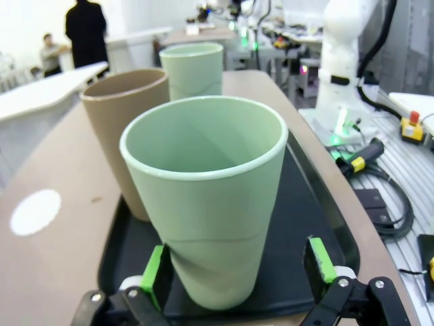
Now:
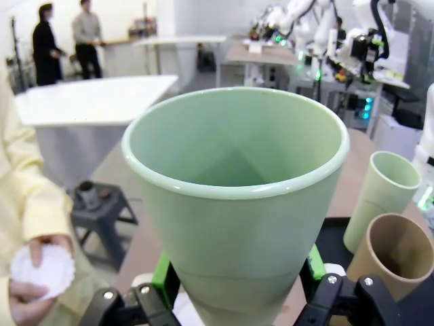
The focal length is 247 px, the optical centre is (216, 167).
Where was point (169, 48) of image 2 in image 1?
[120, 46]
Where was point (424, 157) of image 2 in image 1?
[328, 78]
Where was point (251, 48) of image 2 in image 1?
[188, 30]
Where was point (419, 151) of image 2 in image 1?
[322, 75]
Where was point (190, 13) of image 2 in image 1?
[141, 11]
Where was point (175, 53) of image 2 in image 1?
[127, 50]
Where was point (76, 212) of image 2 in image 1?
hidden
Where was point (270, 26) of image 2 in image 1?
[204, 7]
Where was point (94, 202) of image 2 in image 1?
hidden
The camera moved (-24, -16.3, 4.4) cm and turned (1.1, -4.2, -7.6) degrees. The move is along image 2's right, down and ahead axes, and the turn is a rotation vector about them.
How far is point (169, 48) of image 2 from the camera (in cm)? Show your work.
Match in image 1: (120, 46)
Lens distortion: too large to triangulate
Depth ≈ 321.7 cm
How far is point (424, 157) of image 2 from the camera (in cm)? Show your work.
Match in image 1: (328, 78)
Lens distortion: too large to triangulate
Depth ≈ 55.3 cm
